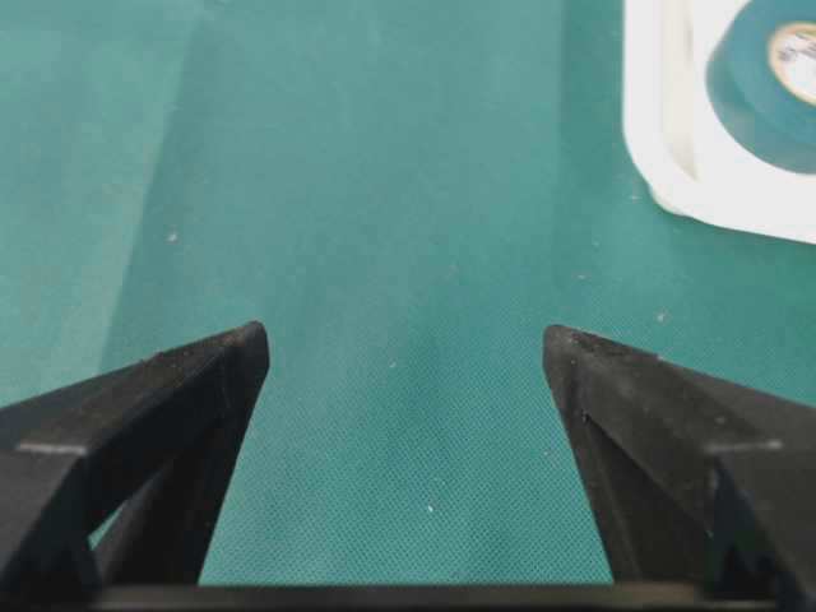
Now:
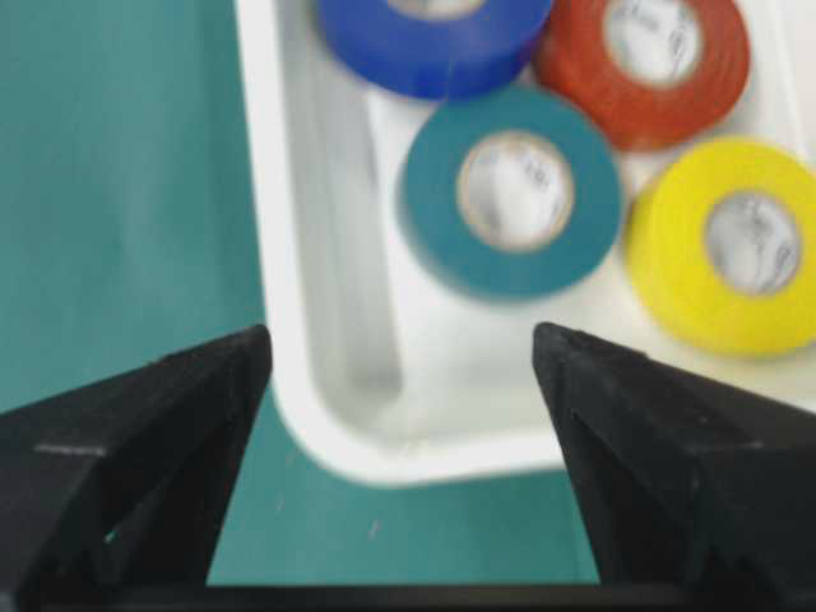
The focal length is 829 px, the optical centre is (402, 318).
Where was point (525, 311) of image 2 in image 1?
[809, 179]
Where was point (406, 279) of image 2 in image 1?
[708, 130]
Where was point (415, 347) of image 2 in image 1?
[711, 180]
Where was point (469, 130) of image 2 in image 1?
[783, 18]
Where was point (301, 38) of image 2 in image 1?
out of view
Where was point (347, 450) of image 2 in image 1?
[680, 177]
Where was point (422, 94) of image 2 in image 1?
out of view
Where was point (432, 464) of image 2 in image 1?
[750, 207]
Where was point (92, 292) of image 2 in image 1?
[458, 79]
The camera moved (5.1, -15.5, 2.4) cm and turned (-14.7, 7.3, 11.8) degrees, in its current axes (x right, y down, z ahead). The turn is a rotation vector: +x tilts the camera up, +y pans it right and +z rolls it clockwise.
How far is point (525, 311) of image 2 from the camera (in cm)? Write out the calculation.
Match in image 1: (809, 179)
Lens distortion: small
Corrected for the turn = (809, 179) rotated by (14.7, -7.3, -11.8) degrees = (656, -116)
Shift in y = -116 − 311 = -427 px
Pixels from centre = -116 − 318 = -434 px
Depth = (focal length × move down − pixels from centre × move ahead) ÷ shift = (829 × (-15.5) − (-434) × 2.4) ÷ (-427) = (-12849.5 − (-1041.6)) ÷ (-427) = -11807.9 ÷ (-427) = 27.7 cm
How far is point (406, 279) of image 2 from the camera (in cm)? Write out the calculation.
Match in image 1: (708, 130)
Lens distortion: small
Corrected for the turn = (708, 130) rotated by (14.7, -7.3, -11.8) degrees = (549, -154)
Shift in y = -154 − 279 = -433 px
Pixels from centre = -154 − 318 = -472 px
Depth = (focal length × move down − pixels from centre × move ahead) ÷ shift = (829 × (-15.5) − (-472) × 2.4) ÷ (-433) = (-12849.5 − (-1132.8)) ÷ (-433) = -11716.7 ÷ (-433) = 27.1 cm
